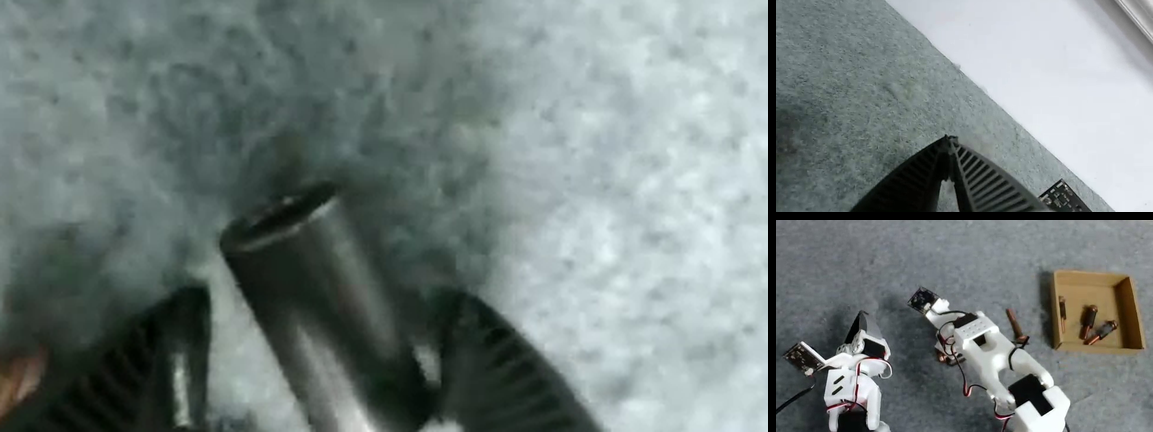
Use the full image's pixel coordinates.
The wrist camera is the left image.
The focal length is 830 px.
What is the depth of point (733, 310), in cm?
13.4
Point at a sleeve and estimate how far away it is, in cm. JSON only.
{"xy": [326, 324], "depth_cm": 11.5}
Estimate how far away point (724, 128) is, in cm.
12.8
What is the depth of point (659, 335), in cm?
13.4
